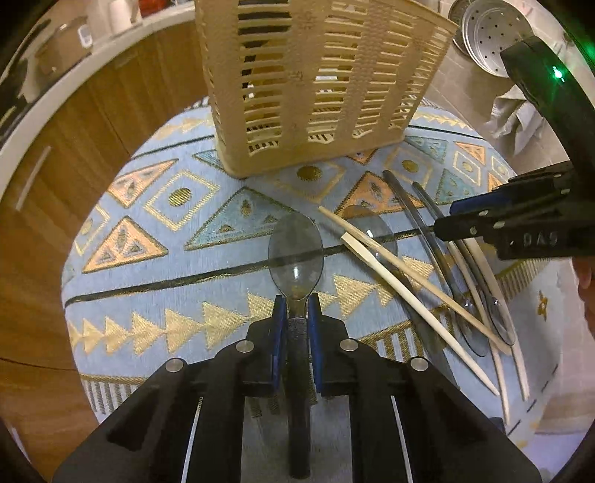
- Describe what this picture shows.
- In a kitchen, a black gripper is around a dark spoon on a cloth-covered surface, with more spoons, some chopsticks and a slotted plastic basket nearby, and a second black gripper reaching in from the right.
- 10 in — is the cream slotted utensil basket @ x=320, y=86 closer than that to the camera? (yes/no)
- yes
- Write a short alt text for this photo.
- A black gripper closes around a spoon on a patterned cloth, near chopsticks and a plastic basket.
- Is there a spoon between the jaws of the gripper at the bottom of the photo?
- Yes, there is.
